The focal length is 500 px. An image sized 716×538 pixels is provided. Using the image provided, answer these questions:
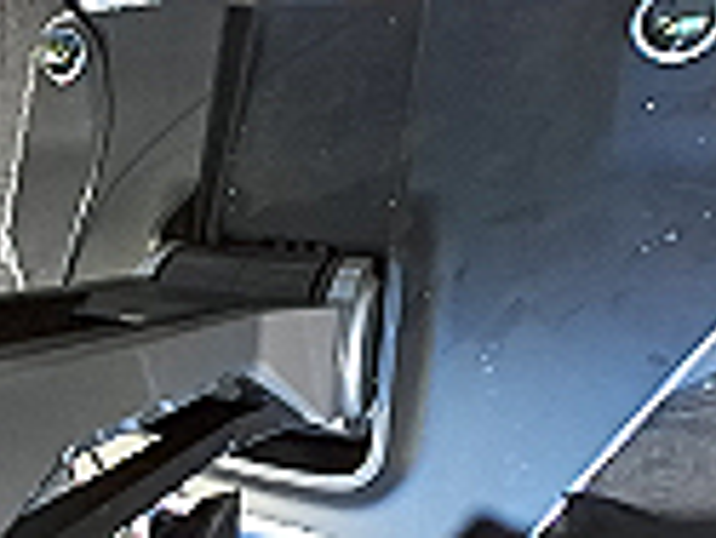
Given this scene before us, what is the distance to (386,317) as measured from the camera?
366mm

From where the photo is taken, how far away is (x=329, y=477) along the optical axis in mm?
385

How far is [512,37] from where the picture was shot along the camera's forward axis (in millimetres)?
399

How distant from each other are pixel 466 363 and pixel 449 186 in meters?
0.139

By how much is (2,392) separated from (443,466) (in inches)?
12.91

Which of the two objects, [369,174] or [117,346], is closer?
[117,346]

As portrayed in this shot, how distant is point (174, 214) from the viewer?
1.430ft

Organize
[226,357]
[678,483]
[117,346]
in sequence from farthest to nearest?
[678,483] > [226,357] > [117,346]

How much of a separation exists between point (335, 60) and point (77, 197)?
0.956ft

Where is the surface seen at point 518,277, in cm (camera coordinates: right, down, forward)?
(11.9, 0.7, 38.2)

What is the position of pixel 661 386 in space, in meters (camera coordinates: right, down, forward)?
(0.206, 0.080, 0.353)

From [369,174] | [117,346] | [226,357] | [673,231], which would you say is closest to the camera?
[117,346]

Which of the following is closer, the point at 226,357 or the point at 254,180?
the point at 226,357

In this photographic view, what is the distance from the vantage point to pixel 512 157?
0.391 meters

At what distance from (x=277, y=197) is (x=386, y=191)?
10.2 cm

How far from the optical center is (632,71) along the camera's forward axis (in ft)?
1.227

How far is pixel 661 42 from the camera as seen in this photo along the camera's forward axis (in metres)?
0.361

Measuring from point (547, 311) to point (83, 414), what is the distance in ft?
1.050

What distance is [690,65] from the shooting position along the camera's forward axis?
36.5 centimetres

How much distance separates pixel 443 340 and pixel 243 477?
0.202m

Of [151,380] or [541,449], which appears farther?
[541,449]

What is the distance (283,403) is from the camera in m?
0.282

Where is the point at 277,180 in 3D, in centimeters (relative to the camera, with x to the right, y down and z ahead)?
(-7.6, -8.3, 46.7)
